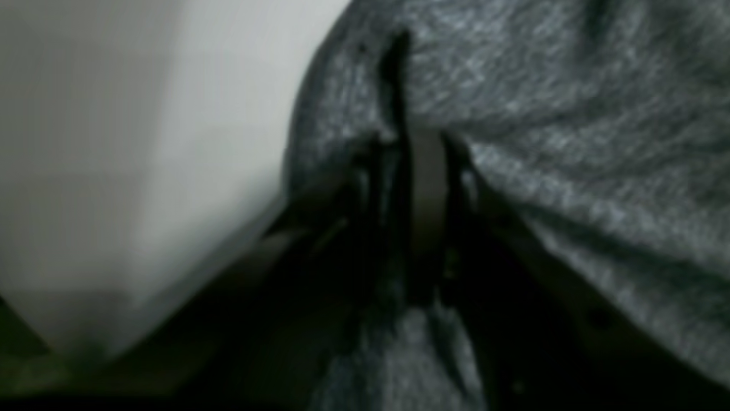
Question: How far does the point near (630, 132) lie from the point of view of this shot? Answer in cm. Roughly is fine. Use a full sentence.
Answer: The estimated depth of the point near (630, 132) from the camera is 11 cm.

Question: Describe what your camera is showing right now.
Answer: A blurry close-up of rumpled dark grey fabric with deep shadows, next to a pale, smooth surface on the left and a bit of green in the bottom-left corner.

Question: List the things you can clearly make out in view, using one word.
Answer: Cloth

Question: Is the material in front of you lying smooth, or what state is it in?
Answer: Rumpled, with folds

